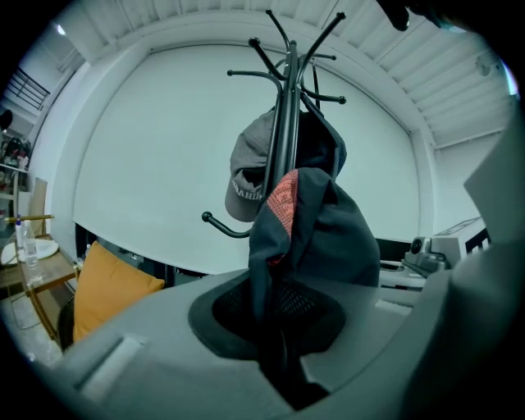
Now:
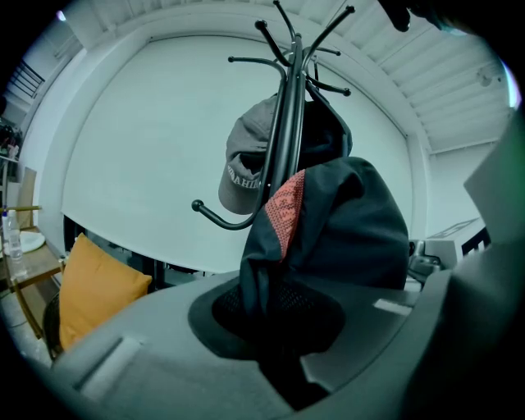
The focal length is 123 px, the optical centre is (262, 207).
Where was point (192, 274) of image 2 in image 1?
[201, 277]
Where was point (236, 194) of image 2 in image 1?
[241, 204]
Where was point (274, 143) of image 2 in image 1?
[272, 157]
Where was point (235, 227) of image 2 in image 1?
[241, 235]
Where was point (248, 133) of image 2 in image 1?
[249, 148]
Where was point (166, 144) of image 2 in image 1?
[174, 156]
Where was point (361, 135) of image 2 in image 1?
[363, 135]
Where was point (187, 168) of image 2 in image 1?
[195, 178]
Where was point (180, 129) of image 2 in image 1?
[186, 140]
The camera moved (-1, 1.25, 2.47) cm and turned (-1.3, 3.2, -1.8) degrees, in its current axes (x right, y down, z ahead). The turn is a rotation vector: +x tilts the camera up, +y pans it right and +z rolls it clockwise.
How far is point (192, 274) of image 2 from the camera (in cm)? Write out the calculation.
Match in image 1: (201, 277)
Lens distortion: too large to triangulate
Estimated depth ≈ 95.6 cm
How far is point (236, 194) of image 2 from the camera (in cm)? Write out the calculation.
Match in image 1: (241, 204)
Lens distortion: small
Corrected for the turn = (241, 204) rotated by (1.3, -3.2, 1.8) degrees = (234, 200)
Shift in y = 200 − 194 = 6 px, too small to triangulate
Estimated depth ≈ 25.2 cm
